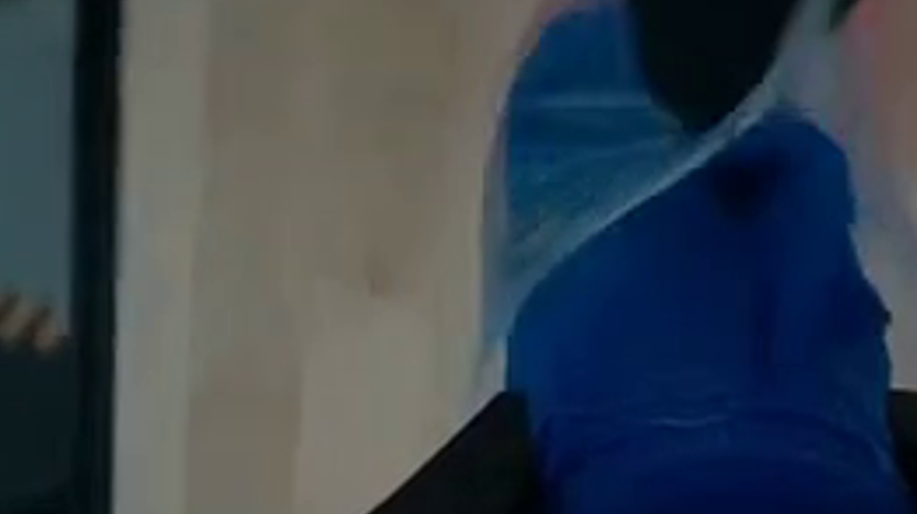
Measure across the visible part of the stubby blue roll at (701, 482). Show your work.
Real size ~ 2.6 cm
Edge pixels: (549, 498), (893, 463)
Size in the image = sqrt((893 - 549)**2 + (498 - 463)**2) = 346 px
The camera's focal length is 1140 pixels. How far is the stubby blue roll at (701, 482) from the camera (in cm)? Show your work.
Depth = focal length * real size / size in the image = 1140 * 2.6 / 346 = 8.6 cm
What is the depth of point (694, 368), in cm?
9.0
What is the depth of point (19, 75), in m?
0.370
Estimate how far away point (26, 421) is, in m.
0.399
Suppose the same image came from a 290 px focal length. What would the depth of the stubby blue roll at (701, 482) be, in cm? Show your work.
Depth = focal length * real size / size in the image = 290 * 2.6 / 346 = 2.2 cm
